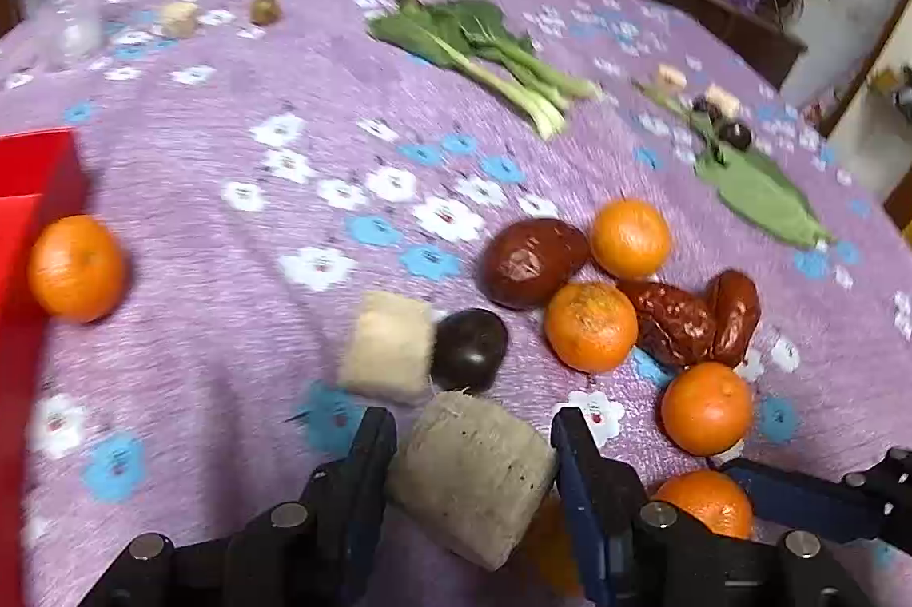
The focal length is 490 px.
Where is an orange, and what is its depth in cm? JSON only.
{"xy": [588, 325], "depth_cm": 16.0}
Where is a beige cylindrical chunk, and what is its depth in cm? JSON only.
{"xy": [473, 473], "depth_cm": 10.1}
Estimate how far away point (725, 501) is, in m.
0.118
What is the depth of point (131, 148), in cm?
19.4
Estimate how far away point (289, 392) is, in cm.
14.3
